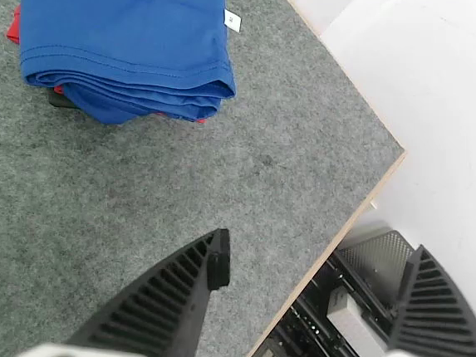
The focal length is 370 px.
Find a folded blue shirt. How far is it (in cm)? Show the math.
Location: (123, 35)
Edge pixels: (20, 50), (227, 50)
Size in pixels = 227 − 20 = 207 px
Actual size ≈ 14.0 cm
Depth = focal length × actual size / size in pixels = 370 × 14.0 / 207 = 25.0 cm
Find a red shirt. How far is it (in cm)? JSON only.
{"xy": [14, 22], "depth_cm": 27.2}
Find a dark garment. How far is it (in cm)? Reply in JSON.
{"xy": [60, 100], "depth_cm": 28.2}
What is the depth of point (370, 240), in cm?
96.2
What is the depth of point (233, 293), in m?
0.299
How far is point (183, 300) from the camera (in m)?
0.098
